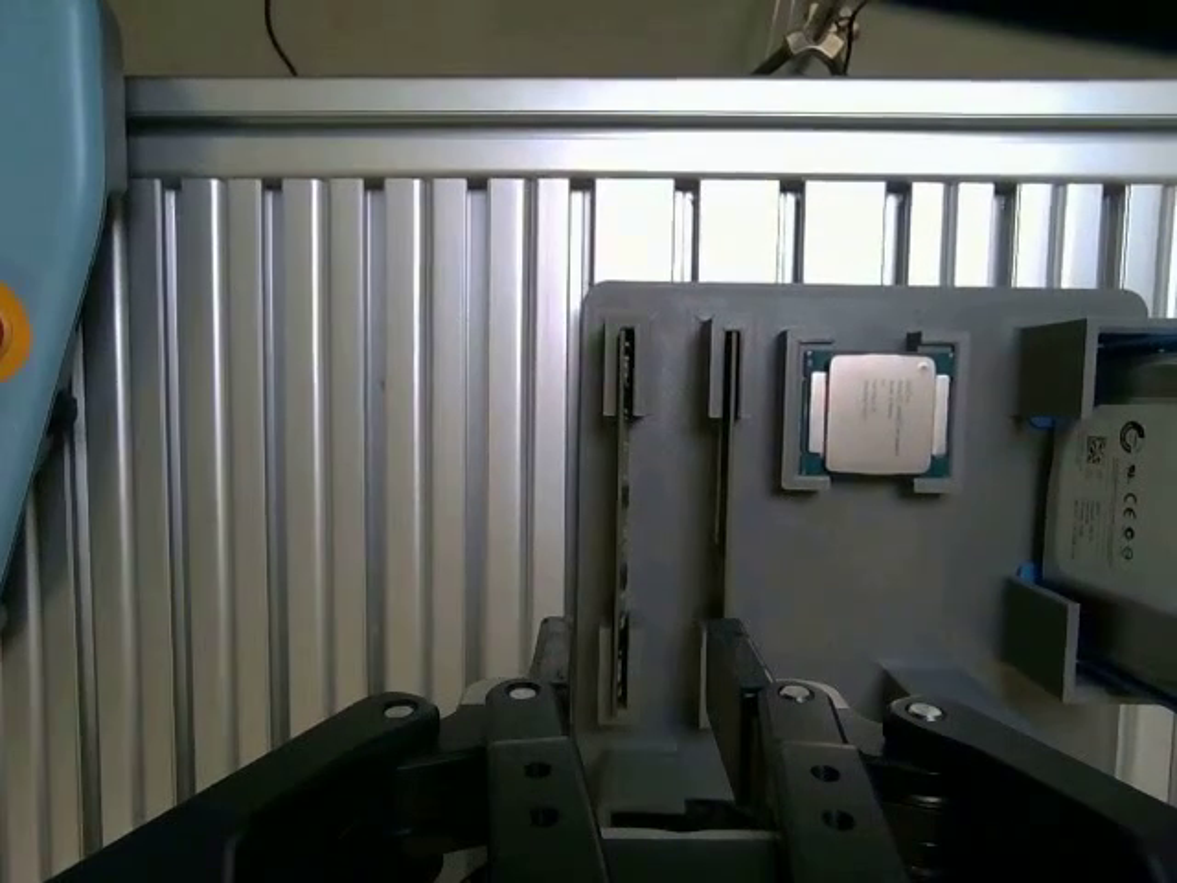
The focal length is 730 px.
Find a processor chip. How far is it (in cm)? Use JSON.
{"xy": [879, 396], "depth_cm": 25.4}
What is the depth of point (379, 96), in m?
0.274
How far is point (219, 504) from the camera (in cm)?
28.8
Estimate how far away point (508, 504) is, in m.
0.283
